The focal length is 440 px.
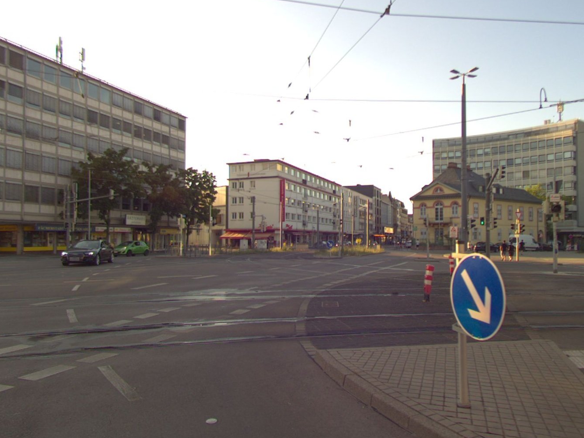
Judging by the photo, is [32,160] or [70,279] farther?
[32,160]

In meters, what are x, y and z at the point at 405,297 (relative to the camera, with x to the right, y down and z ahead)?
(2.76, 1.83, 10.53)

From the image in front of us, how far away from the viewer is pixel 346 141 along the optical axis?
16.9m

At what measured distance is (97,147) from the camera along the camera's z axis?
51426 mm

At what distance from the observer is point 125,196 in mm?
49986

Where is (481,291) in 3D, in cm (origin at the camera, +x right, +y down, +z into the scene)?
(518, 192, 1179)

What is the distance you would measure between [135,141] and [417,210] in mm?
47991

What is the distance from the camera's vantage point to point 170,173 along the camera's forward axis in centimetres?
6352

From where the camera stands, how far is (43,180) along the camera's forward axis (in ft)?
148

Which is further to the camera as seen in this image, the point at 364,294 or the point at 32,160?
the point at 32,160

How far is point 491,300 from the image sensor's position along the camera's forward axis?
10.0m

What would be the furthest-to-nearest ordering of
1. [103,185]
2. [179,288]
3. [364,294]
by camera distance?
[103,185], [179,288], [364,294]

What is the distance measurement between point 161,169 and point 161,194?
8.01m

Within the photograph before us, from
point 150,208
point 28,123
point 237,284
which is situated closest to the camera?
point 237,284

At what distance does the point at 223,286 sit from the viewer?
13285 mm

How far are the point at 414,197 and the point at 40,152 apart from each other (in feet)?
188

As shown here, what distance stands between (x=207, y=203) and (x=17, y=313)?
171ft

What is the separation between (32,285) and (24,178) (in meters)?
35.2

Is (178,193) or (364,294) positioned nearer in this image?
(364,294)

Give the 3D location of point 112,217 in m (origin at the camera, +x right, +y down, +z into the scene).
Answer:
(-21.65, -0.13, 53.47)

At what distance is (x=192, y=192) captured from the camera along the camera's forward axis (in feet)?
187

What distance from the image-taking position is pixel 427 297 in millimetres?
10270

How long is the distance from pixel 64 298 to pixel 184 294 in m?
2.78
